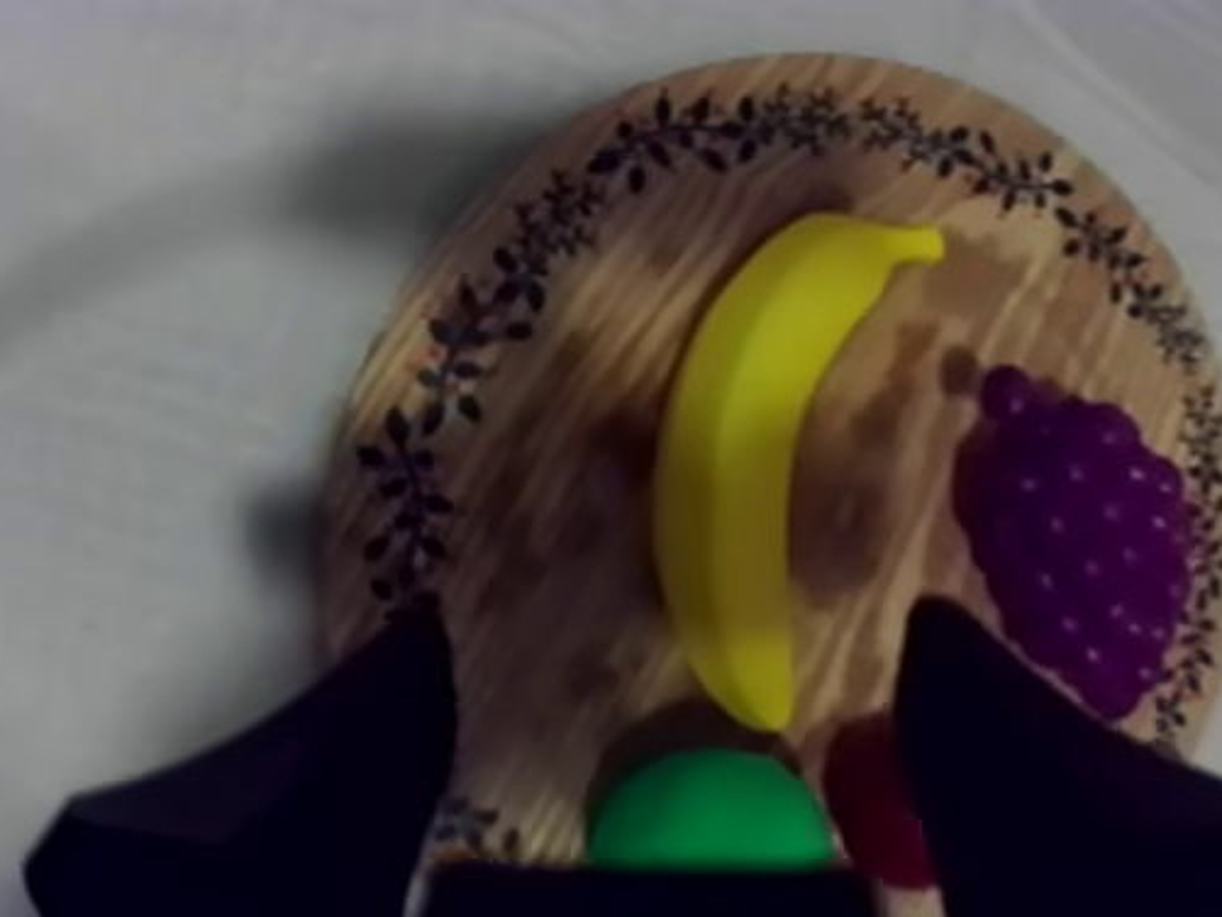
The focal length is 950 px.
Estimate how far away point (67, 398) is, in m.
0.206
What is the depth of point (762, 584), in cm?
23.1
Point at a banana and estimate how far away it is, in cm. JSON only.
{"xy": [786, 310], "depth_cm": 22.8}
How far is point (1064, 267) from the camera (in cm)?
28.2
